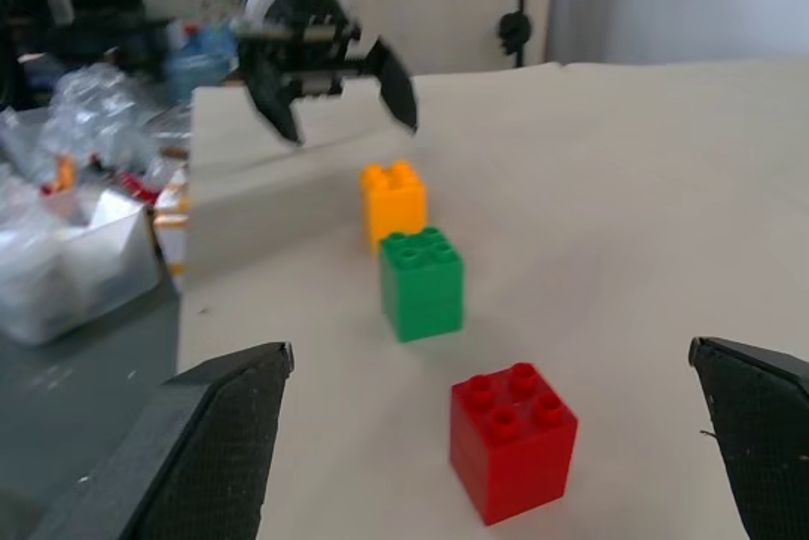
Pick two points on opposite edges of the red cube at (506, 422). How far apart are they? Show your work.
Real size: about 4.9 cm
Endpoints: (487, 374), (539, 505)
Size in pixels = sqrt((539 - 487)^2 + (505 - 374)^2) = 141 px
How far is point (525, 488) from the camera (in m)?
0.193
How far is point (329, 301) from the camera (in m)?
0.301
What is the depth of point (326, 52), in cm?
36.1
